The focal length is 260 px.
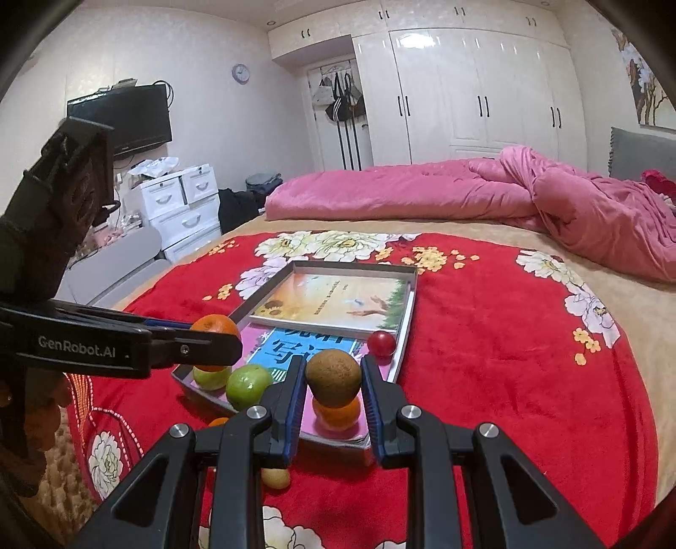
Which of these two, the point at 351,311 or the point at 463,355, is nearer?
the point at 463,355

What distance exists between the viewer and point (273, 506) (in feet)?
0.48

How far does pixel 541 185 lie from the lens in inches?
16.55

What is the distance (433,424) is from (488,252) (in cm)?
45.0

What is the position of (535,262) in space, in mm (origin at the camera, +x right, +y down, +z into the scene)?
(358, -59, 362)

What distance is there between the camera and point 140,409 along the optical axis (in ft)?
0.74

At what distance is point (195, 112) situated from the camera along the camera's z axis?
148.6 centimetres

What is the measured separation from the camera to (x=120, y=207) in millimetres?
1090

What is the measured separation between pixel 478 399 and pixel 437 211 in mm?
598

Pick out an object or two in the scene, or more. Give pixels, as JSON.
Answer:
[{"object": "small orange", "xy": [337, 414]}]

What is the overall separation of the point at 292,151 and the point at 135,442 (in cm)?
325.8

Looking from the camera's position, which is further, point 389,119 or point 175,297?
point 389,119

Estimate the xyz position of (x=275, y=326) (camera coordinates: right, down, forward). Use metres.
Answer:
(-0.081, 0.042, 0.344)

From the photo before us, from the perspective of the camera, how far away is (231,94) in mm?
1749

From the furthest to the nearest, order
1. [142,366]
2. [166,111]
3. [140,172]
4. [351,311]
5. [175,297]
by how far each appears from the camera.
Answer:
[166,111] > [140,172] > [175,297] > [351,311] > [142,366]

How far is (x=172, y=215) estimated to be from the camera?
1250mm

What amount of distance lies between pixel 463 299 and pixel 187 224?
5.096 feet

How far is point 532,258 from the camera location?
376mm
